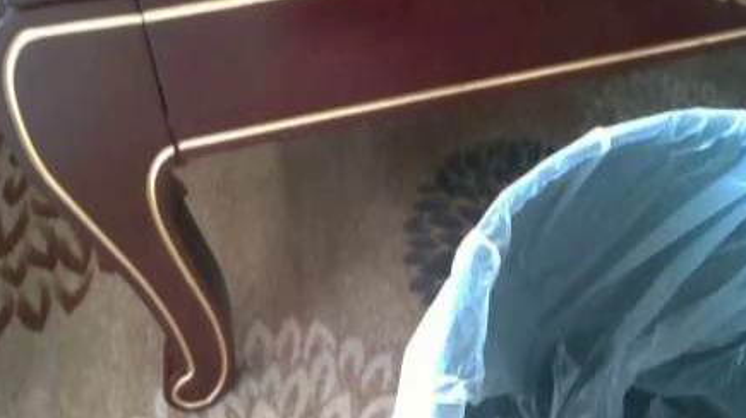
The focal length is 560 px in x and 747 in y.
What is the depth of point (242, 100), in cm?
45.5
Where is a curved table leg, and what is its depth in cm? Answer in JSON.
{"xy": [76, 89], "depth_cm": 41.5}
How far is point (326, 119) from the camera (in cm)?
48.6
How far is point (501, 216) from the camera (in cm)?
17.7
